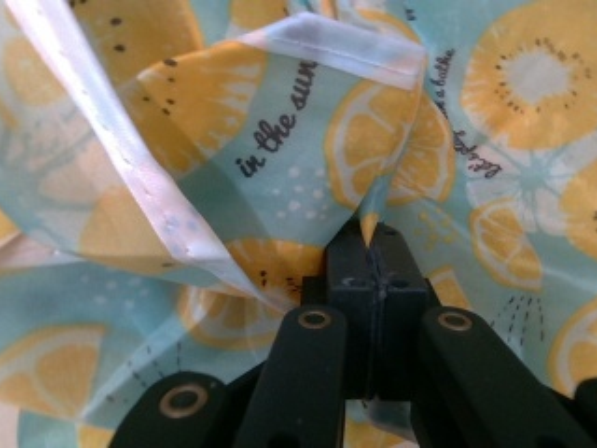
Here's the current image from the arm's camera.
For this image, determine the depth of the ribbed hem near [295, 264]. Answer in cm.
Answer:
No ribbed hem in view, so I can't say.
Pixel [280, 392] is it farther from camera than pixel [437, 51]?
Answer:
nope
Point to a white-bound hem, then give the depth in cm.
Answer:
[150, 187], 8.2 cm
